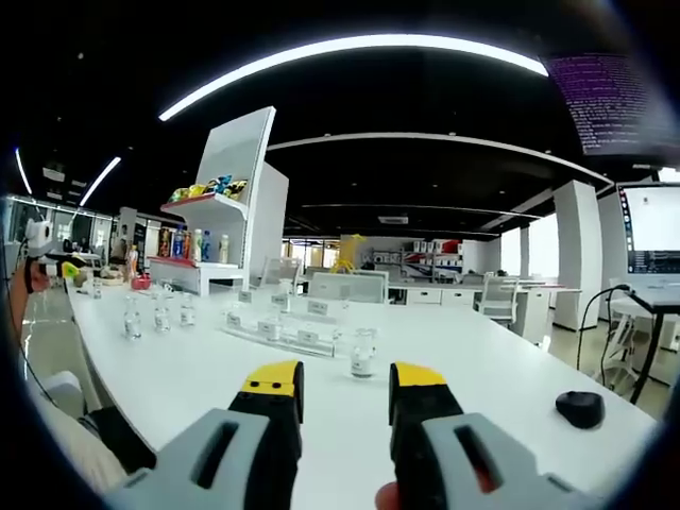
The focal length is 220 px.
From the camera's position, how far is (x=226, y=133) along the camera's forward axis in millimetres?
1445

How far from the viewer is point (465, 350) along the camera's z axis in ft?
1.59

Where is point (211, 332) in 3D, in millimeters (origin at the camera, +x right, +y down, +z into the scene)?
(-374, 207, 503)

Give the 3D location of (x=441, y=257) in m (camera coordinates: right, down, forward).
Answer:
(2.346, 0.038, 5.365)

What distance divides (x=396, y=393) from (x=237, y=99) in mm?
3286

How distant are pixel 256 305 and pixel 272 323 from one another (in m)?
0.09

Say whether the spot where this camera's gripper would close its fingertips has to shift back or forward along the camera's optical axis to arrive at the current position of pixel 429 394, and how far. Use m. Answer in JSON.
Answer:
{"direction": "back", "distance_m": 0.055}

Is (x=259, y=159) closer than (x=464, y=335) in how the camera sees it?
No

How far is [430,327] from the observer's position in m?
0.74

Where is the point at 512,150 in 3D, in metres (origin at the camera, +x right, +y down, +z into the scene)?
(2.323, -1.505, 2.288)

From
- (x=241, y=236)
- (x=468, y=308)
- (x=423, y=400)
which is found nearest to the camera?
(x=423, y=400)

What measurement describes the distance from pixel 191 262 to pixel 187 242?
1.409ft

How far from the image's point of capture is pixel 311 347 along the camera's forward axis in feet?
1.53

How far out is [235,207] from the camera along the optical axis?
1183 millimetres

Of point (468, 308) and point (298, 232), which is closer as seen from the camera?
point (468, 308)

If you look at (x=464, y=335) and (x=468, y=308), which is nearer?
(x=464, y=335)

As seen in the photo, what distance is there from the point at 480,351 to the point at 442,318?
43.0 cm

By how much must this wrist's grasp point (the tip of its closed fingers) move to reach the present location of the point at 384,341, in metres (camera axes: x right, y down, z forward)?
(0.085, 0.180, 0.454)

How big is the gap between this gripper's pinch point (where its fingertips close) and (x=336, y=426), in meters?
0.18

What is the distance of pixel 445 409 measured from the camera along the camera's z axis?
61 millimetres

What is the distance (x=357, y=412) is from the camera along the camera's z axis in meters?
0.25

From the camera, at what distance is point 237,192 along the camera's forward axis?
126.6cm

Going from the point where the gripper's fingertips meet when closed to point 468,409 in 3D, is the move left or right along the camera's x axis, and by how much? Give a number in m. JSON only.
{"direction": "right", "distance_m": 0.160}

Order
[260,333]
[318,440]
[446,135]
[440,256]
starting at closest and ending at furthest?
[318,440], [260,333], [446,135], [440,256]

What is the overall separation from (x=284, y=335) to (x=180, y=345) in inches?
10.12

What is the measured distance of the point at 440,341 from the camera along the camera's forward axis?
572 millimetres

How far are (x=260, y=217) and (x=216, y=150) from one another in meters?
1.92
